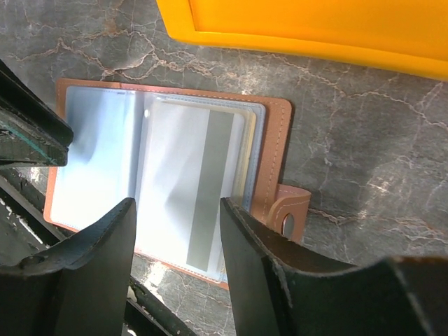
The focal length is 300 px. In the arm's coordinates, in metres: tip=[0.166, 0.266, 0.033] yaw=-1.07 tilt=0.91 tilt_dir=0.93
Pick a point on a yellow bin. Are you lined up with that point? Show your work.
Yellow bin: at (411, 36)
Spot straight below the gripper: (191, 198)
Gap right in the image ≈ 0.088 m
Gap up in the image ≈ 0.061 m
Image right, in the arm's axes = (cos(yaw), sin(yaw)) = (cos(-1.07), sin(-1.07)) = (0.480, -0.877)
Image up, in the arm's axes = (-sin(yaw), cos(yaw)) = (0.877, 0.480)
Move = gap right × image right + gap up × image up = 0.088 × (0.480, -0.877) + 0.061 × (0.877, 0.480) = (0.096, -0.048) m
Goal = tip + move = (0.166, 0.266) + (0.096, -0.048) = (0.262, 0.218) m
Distance to move = √(0.096² + (-0.048)²) = 0.107 m
Lined up (within 0.02 m)? 0.107 ≥ 0.02, so no
